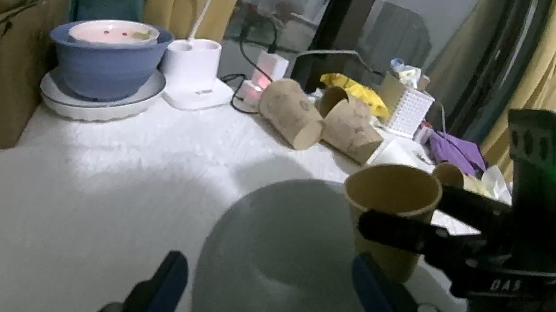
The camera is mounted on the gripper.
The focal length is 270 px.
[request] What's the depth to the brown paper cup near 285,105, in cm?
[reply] The depth of the brown paper cup near 285,105 is 34.2 cm.
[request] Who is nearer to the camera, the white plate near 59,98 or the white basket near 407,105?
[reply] The white plate near 59,98 and the white basket near 407,105 differ in depth, and the closer of them is the white plate.
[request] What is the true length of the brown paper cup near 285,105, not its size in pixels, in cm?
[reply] The length of the brown paper cup near 285,105 is about 10.2 cm.
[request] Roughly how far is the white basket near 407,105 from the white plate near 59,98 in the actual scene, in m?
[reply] Measured in 3D, the distance from the white basket near 407,105 to the white plate near 59,98 is 0.620 m.
